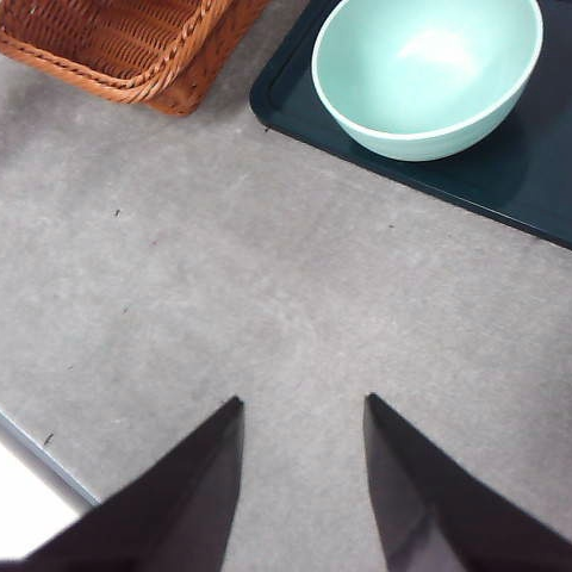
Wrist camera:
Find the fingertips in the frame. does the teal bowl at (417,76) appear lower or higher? In the frame, the teal bowl at (417,76) appears higher than the fingertips.
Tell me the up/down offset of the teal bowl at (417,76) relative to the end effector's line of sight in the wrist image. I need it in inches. In the wrist view, the vertical jog that puts the tool tip in line with the teal bowl at (417,76) is 2.8 in up.
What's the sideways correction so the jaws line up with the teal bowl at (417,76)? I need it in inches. Centering the tool tip on the teal bowl at (417,76) calls for a sideways translation of 2.9 in to the right.
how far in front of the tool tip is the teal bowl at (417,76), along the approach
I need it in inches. For the fingertips to be even with the teal bowl at (417,76), the arm must advance 10.4 in.
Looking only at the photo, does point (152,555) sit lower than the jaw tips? Yes.
